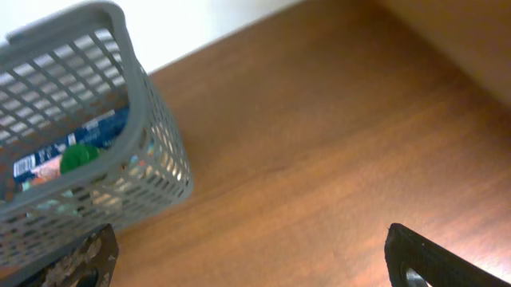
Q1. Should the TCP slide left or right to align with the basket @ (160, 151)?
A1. Left

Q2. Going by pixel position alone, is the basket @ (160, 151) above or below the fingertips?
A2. Above

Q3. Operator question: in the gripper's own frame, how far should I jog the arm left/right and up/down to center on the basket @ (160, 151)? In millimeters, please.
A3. Left: 130 mm, down: 88 mm

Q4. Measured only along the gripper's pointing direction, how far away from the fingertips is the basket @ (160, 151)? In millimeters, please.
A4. 246 mm

